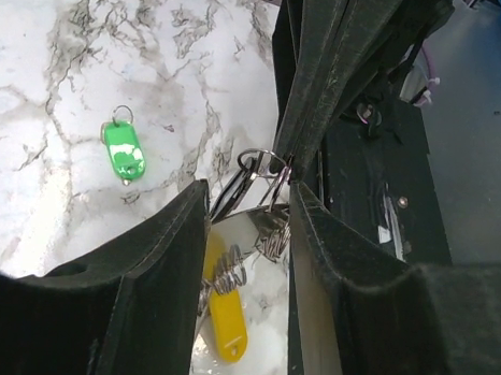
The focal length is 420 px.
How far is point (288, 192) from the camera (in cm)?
15.2
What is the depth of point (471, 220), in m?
0.419
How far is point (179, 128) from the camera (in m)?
0.344
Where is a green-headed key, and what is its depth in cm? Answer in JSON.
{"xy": [125, 152], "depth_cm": 30.5}
